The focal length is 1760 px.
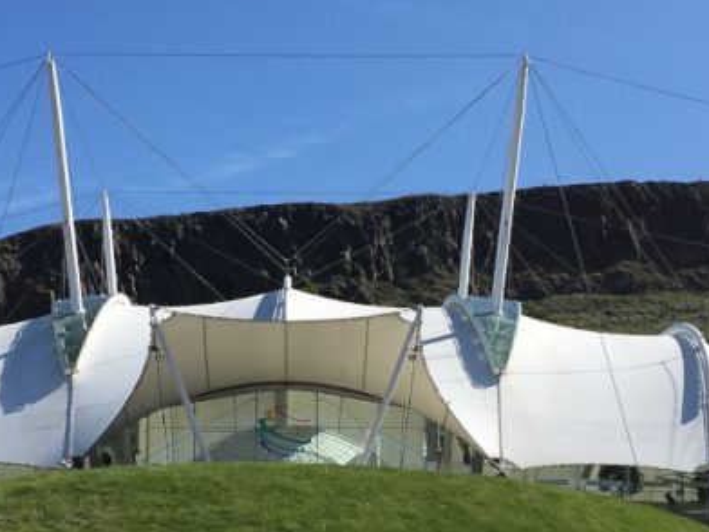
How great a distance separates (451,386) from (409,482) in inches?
1042

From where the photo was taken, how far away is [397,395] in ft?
153

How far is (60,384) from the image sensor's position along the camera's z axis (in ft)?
157

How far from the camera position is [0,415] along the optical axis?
155ft

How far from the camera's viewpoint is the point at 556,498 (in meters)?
22.2

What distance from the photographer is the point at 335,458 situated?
134 ft

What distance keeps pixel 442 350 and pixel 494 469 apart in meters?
3.75

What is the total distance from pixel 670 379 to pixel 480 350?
5.56 meters

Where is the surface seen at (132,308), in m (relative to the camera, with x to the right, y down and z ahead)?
(-6.57, 1.27, 51.96)

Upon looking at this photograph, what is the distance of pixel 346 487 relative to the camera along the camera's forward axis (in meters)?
20.9

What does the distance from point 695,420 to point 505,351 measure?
5.53 metres

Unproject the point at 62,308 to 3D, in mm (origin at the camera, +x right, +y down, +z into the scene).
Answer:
(-8123, 1188, 48662)

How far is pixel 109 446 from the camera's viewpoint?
47.1m

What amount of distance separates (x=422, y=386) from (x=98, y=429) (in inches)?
337

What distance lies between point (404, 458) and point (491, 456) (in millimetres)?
2433

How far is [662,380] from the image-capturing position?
50.1 m

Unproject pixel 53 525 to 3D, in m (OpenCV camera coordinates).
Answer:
(-3.35, 2.89, 19.45)

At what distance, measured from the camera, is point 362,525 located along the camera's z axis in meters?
19.4
